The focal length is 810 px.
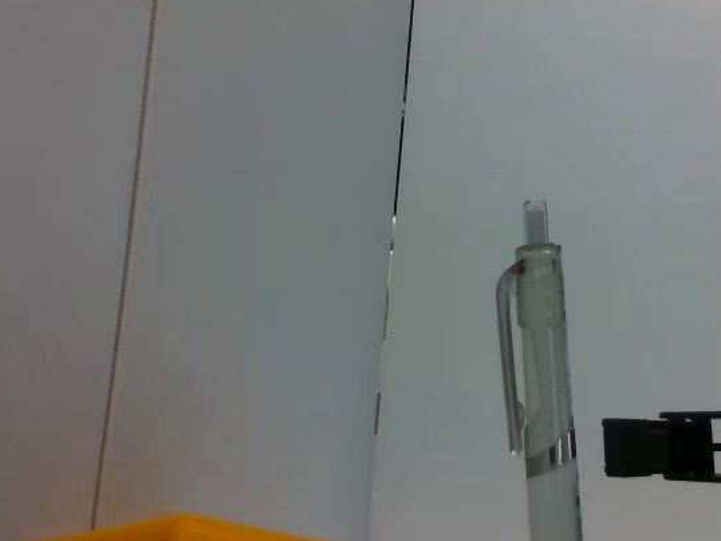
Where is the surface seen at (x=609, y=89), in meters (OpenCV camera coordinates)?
(0.250, -0.183, 0.825)

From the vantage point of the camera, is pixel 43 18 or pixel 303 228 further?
pixel 303 228

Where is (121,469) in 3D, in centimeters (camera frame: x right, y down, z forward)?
(-15.3, 12.8, 52.8)

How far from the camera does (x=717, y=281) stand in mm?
758

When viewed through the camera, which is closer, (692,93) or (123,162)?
(123,162)

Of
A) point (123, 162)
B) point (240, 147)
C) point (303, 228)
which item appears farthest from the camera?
point (303, 228)

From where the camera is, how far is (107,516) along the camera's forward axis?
0.518 m

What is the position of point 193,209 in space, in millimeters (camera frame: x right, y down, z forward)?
(-120, -44, 586)

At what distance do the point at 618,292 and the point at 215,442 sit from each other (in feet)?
1.359

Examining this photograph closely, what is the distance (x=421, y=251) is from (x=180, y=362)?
372 mm

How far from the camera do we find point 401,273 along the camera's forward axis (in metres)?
0.888

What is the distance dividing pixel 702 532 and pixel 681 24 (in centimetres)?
48.1

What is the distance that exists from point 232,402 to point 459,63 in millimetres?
470

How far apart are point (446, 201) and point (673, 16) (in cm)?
28.6

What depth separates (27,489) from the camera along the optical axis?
461 mm

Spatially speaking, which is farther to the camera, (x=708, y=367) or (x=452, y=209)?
(x=452, y=209)

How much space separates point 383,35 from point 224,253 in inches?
14.41

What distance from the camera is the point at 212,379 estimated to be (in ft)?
2.005

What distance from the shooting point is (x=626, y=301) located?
788 mm

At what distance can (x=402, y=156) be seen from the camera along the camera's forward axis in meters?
0.909

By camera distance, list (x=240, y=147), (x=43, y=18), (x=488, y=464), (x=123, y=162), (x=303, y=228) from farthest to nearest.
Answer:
(x=488, y=464) > (x=303, y=228) > (x=240, y=147) > (x=123, y=162) > (x=43, y=18)

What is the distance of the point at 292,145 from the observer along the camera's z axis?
2.315 ft

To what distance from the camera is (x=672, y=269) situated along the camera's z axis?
2.546 ft
